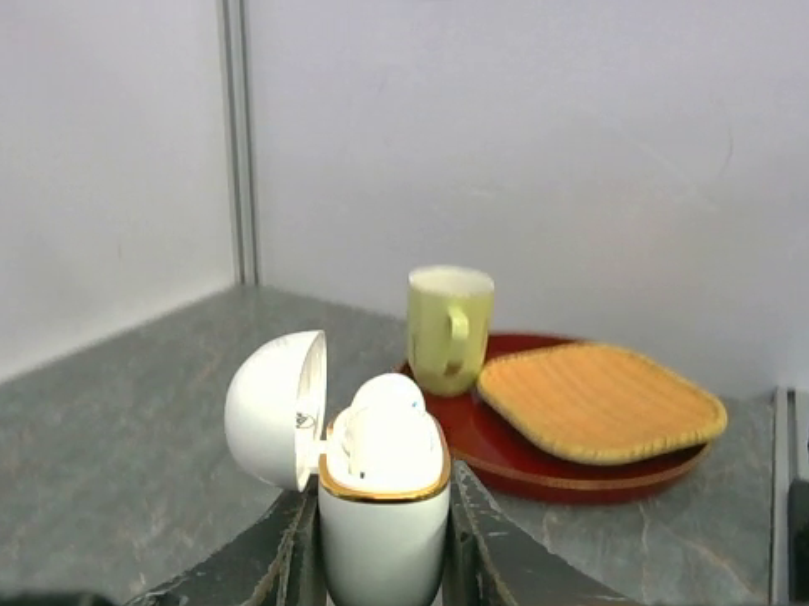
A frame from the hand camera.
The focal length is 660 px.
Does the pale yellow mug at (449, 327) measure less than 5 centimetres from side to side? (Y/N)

N

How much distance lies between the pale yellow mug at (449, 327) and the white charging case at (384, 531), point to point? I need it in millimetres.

They're about 511 millimetres apart.

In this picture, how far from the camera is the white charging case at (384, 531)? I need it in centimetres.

Its depth is about 10.4 centimetres.

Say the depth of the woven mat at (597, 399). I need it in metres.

It's roughly 0.652 metres from the lens.

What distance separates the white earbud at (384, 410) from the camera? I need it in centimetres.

Its depth is about 11.2 centimetres.

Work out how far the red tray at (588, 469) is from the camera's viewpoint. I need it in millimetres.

Depth: 545 millimetres.

